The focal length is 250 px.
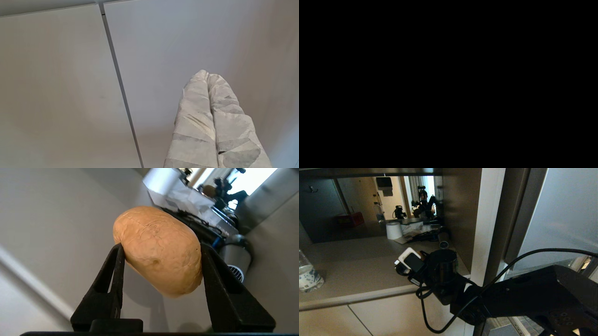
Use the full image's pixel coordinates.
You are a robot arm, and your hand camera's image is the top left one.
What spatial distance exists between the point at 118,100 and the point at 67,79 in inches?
3.27

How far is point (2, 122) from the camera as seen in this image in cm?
41.2

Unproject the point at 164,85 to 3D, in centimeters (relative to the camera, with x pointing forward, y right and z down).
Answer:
(39.9, 2.6, 0.2)

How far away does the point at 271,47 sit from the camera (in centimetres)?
38.1

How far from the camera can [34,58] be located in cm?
35.0

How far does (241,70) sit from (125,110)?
20.7 centimetres

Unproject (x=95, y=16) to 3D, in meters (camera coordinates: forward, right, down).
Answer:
(0.321, -0.064, -0.083)

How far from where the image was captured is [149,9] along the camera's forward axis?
0.321m

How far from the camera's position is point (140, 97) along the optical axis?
16.33 inches

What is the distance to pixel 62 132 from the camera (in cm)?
44.7

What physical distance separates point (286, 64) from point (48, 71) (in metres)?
0.381

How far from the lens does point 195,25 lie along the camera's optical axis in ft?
1.112

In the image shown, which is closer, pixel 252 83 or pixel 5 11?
pixel 5 11

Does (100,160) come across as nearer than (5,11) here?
No

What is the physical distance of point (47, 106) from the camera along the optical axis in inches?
15.96

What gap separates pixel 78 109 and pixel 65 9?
0.164 m

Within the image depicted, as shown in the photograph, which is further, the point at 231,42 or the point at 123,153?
the point at 123,153

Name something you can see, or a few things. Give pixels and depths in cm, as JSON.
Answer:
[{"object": "beige cabinet doors", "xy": [36, 107], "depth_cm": 40.4}]
